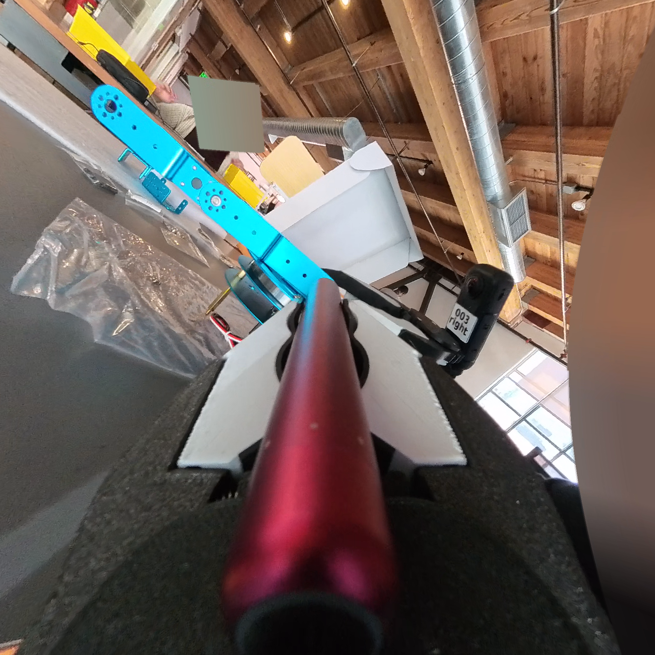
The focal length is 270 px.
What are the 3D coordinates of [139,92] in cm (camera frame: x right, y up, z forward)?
(-69.1, 86.4, 101.0)

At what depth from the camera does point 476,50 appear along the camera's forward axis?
2176 millimetres

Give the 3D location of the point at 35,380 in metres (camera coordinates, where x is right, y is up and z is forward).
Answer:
(-0.111, -0.020, 0.104)

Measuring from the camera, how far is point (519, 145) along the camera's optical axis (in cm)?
289.8

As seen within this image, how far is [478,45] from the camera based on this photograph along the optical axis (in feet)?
7.086

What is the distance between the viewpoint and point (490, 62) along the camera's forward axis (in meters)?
2.710

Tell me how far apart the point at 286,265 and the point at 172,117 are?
207.0 cm

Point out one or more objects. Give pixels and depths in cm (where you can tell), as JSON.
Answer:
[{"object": "clear plastic bag", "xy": [105, 279]}, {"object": "red screwdriver", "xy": [316, 444], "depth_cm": 5.1}, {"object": "blue metal arm assembly", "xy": [198, 188], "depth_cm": 20.9}]

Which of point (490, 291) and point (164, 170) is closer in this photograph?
point (164, 170)

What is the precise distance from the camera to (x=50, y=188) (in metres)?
0.217

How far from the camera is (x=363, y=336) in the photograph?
104 mm

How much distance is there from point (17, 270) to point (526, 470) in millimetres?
220

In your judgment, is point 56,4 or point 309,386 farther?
point 56,4

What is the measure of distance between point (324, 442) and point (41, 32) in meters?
1.472

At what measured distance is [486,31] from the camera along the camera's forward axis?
2.243m

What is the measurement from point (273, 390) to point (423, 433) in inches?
1.66

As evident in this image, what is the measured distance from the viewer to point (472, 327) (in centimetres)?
27.9

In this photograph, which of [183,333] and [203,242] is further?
[203,242]
